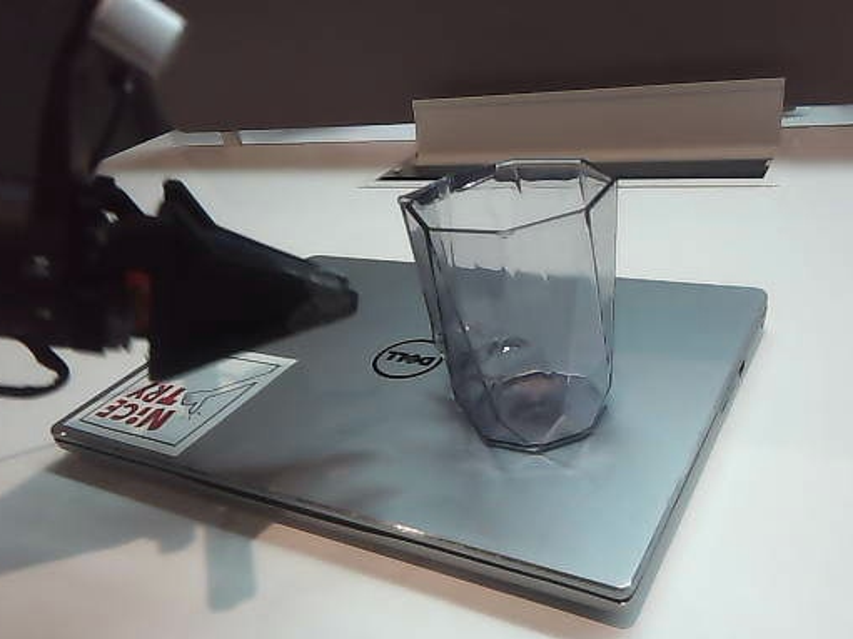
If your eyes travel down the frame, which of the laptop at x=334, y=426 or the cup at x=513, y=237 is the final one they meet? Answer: The laptop.
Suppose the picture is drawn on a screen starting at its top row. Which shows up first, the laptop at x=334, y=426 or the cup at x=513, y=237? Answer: The cup.
